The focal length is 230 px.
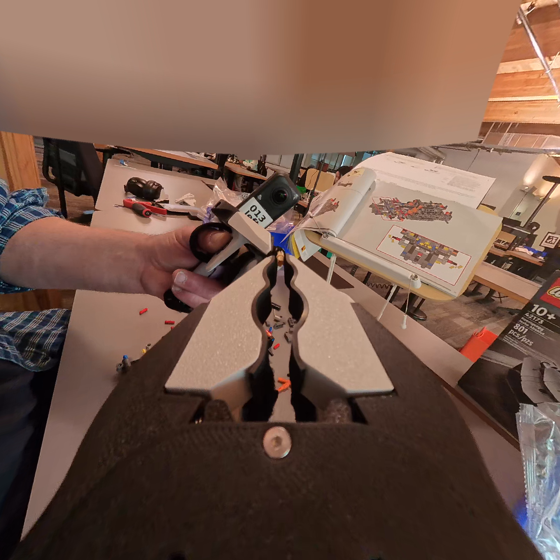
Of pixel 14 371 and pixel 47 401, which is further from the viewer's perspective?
pixel 47 401

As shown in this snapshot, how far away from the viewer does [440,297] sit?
1.348ft

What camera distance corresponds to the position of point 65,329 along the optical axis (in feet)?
1.332

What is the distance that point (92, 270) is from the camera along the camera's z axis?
259 millimetres

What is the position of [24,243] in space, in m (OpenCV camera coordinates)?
(-0.283, -0.040, 0.260)

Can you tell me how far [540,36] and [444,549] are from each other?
5.787 metres

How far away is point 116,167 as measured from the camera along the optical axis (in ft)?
4.641

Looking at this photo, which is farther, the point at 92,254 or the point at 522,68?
the point at 522,68

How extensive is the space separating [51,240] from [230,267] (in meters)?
0.208

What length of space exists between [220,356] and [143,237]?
0.807 feet

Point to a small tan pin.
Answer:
(280, 257)

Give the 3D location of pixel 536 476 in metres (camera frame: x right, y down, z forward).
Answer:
(0.197, 0.151, 0.180)

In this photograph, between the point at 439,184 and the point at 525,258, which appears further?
the point at 525,258

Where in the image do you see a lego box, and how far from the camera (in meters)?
[527,342], 0.382 meters

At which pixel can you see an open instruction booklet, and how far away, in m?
(418, 230), 0.468 m

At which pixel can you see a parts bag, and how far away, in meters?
(539, 454), 0.184 meters

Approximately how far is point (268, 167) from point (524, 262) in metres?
4.245

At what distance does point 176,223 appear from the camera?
0.847 m

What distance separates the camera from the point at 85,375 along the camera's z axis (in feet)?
0.968

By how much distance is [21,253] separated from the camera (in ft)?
0.855

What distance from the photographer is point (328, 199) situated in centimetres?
55.5
